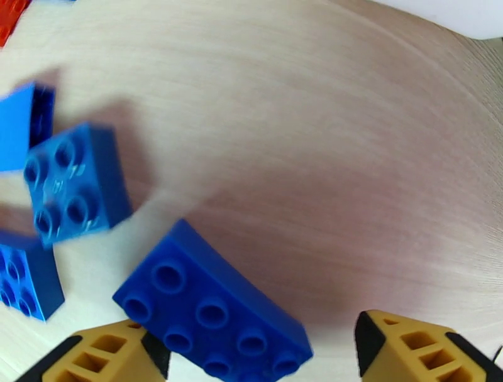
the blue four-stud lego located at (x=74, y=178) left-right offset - Left: 5.5 cm.
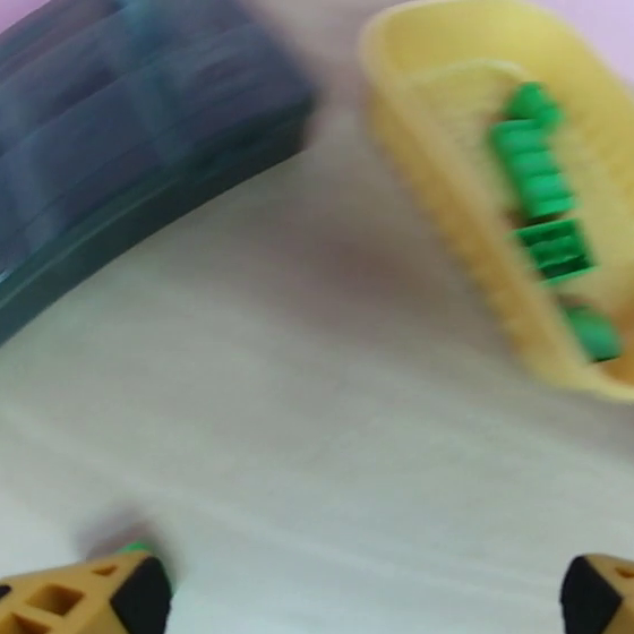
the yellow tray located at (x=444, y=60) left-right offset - Right: 5.5 cm.
